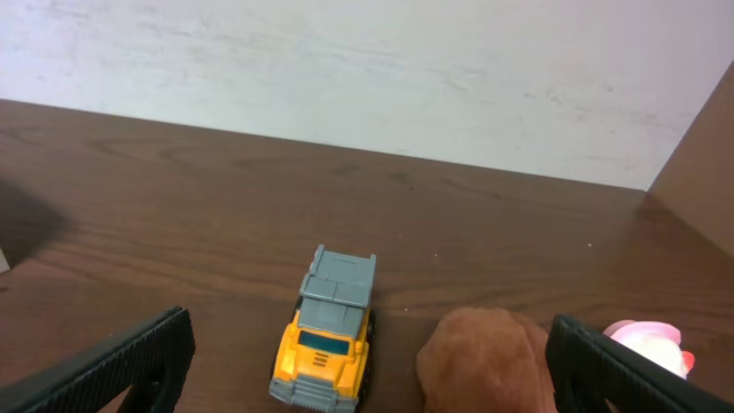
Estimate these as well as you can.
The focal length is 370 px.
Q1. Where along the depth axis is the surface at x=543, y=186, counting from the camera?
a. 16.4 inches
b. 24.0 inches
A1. b

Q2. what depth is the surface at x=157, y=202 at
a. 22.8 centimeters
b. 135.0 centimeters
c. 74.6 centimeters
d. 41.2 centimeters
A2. d

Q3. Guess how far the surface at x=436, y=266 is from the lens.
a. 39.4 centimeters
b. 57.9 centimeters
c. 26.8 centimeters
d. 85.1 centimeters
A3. a

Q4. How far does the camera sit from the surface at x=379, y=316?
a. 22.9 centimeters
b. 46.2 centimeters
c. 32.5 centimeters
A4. c

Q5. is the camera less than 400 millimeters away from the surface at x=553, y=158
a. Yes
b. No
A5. b

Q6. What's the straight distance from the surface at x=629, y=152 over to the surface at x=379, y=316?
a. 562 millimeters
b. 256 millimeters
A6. a

